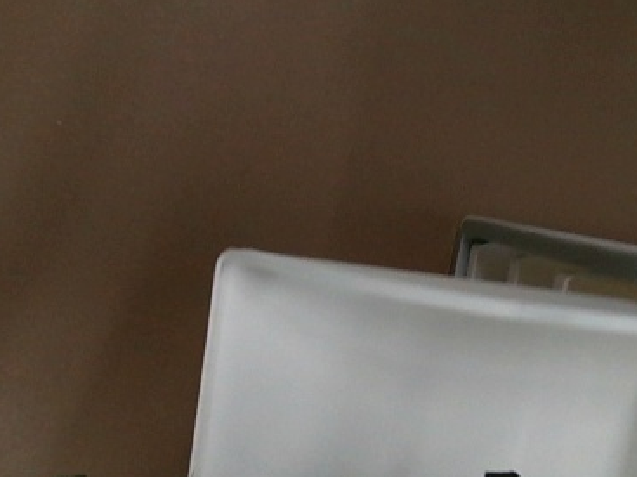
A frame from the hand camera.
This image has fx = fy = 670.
Say how far the spot at (613, 104) is from the spot at (493, 368). (in millimetres)

291 mm.

the depth at the spot at (478, 193), in millimetres?

461 mm.

Q: distance between the spot at (507, 177) and the spot at (117, 285), in millimetres?

272 mm.

The spot at (117, 285) is how far from the camera, in millimetres?

437 mm.

